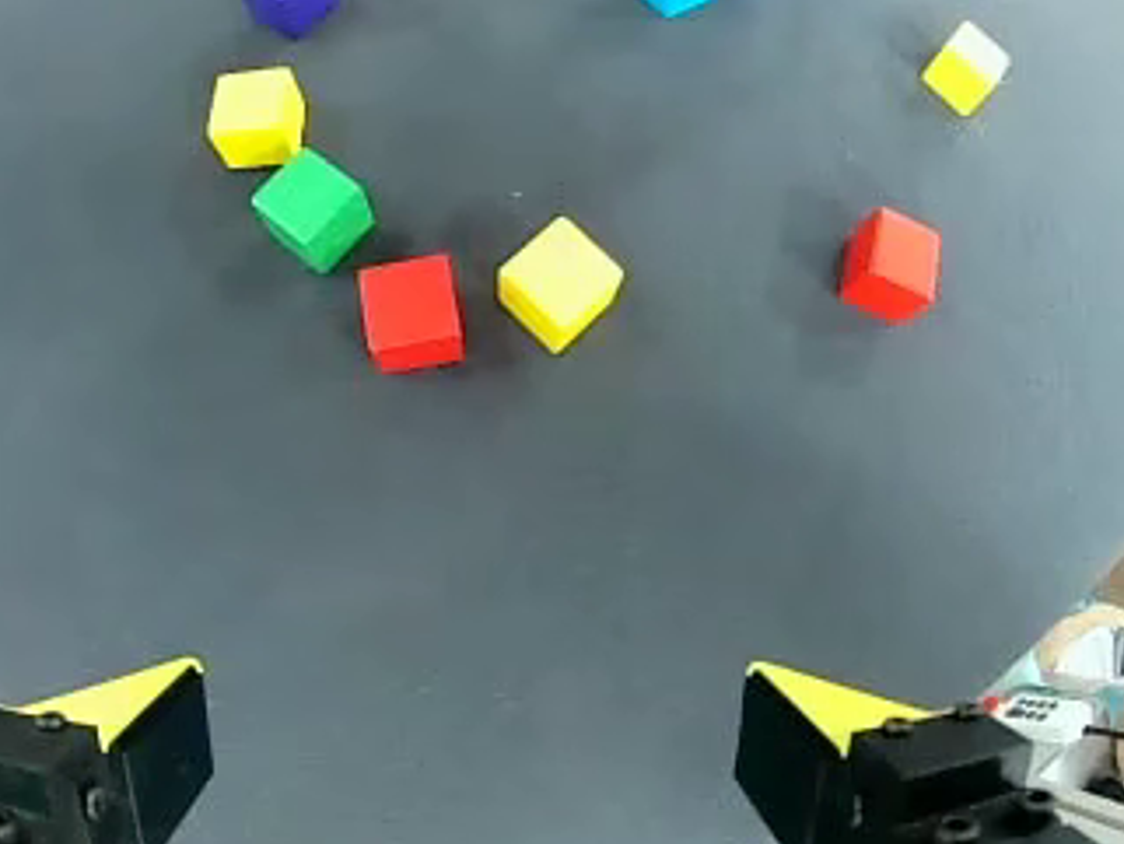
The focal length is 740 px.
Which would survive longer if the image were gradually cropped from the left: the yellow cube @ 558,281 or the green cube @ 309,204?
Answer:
The yellow cube
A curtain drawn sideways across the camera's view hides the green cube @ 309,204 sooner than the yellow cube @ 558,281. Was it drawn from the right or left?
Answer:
Left
